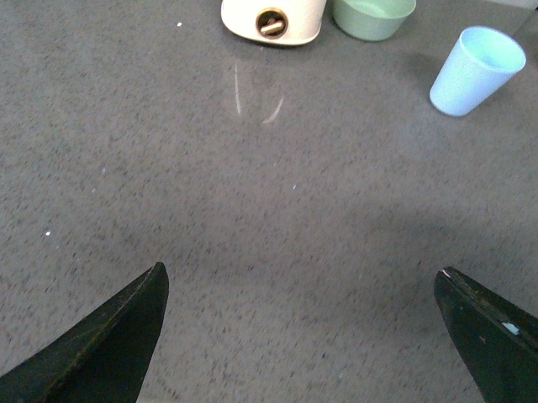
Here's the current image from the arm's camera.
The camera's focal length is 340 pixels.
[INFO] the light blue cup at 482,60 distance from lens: 0.414 m
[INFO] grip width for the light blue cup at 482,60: 0.067 m
